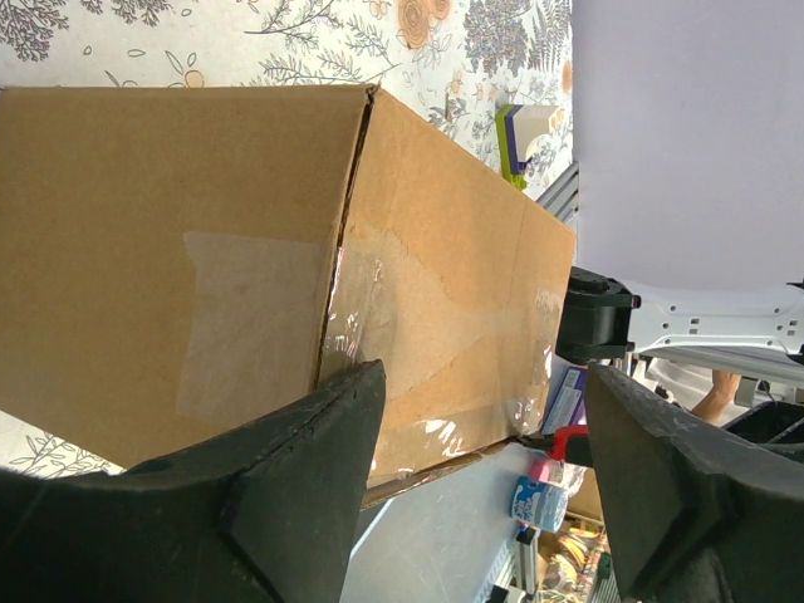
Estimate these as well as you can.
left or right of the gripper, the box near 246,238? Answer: left
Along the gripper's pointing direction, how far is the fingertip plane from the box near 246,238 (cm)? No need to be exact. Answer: 2 cm
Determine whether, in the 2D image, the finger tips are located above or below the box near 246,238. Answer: below
